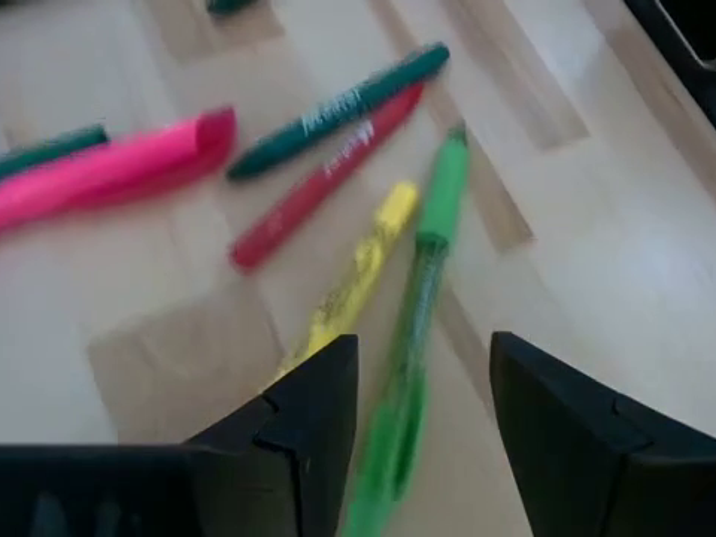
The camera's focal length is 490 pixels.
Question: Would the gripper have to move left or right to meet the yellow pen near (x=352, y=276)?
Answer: Left, as far as I can tell.

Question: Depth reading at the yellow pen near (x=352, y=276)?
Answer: About 13.7 centimeters.

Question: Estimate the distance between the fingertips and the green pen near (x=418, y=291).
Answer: The green pen near (x=418, y=291) is 3.4 centimeters away.

